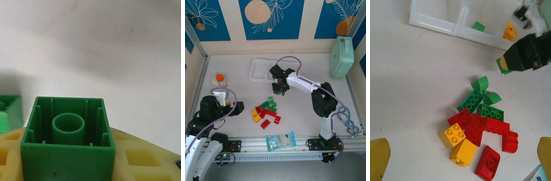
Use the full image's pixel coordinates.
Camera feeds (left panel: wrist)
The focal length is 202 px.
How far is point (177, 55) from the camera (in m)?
0.141
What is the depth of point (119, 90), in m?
0.151
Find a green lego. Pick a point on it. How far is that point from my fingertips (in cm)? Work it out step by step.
Where the fingertips would meet: at (67, 138), depth: about 9.4 cm
Green lego: at (68, 120), depth: about 8.9 cm
Ahead = object depth - fingertip depth = 8.9 - 9.4 = -0.5 cm
Right of the fingertips: about 0.0 cm
Down from the fingertips: about -1.0 cm
Straight-line distance = sqrt(ahead^2 + right^2 + down^2) = sqrt((-0.5)^2 + 0.0^2 + (-1.0)^2) = 1.1 cm
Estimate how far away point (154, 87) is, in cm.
14.8
